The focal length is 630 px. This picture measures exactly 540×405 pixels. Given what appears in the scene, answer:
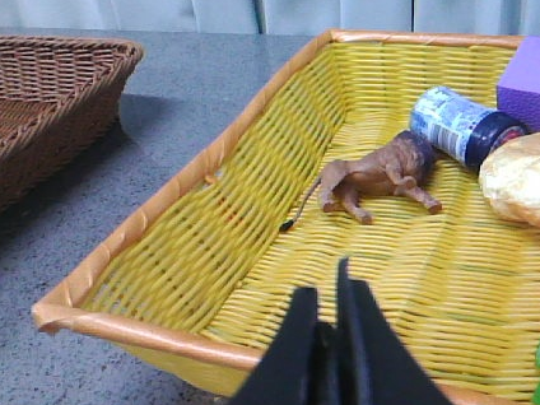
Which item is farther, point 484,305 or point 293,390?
point 484,305

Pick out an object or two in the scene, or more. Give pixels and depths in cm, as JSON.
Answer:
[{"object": "yellow basket", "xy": [172, 339], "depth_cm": 25.3}, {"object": "blue-labelled bottle", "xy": [461, 125], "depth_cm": 43.6}, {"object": "brown toy animal", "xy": [378, 176], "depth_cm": 43.2}]

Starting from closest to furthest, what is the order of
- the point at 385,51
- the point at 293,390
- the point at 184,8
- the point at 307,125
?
1. the point at 293,390
2. the point at 307,125
3. the point at 385,51
4. the point at 184,8

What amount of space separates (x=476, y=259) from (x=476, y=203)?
6.5cm

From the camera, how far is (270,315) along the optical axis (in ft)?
1.17

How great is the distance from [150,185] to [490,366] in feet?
0.98

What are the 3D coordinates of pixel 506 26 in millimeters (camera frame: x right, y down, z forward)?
(274, -204, 701)

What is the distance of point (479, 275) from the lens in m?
0.37

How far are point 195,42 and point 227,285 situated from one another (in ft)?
1.61

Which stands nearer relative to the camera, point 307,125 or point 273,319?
point 273,319

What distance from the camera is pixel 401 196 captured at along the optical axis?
1.464 feet

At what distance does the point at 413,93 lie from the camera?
54.2 cm

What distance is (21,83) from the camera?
64.3 cm

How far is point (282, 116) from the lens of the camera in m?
0.48

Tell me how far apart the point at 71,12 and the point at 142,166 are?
0.43 metres

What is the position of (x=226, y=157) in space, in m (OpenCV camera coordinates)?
(-0.029, -0.030, 0.420)

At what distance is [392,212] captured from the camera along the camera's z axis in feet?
1.42

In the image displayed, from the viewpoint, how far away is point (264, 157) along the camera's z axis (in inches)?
17.63
